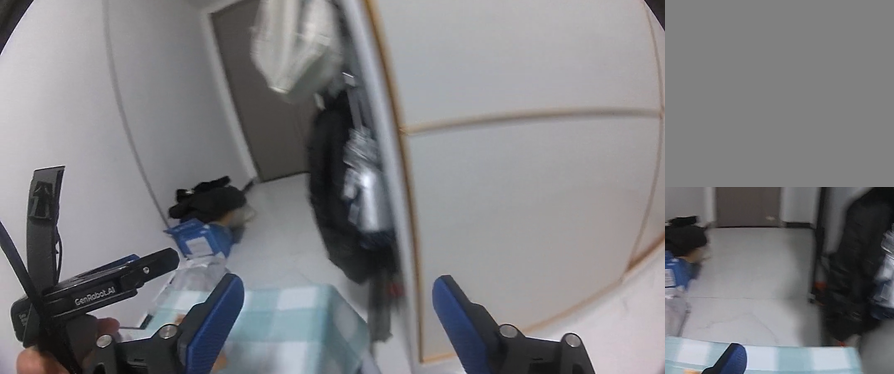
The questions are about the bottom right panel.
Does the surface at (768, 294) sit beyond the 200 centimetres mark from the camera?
no
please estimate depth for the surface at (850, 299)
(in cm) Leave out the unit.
49.6
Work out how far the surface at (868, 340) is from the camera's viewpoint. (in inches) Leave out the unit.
25.3
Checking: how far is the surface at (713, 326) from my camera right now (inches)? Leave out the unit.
41.6
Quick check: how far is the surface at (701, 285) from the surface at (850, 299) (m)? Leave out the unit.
1.152
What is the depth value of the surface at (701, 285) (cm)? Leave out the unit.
138.0
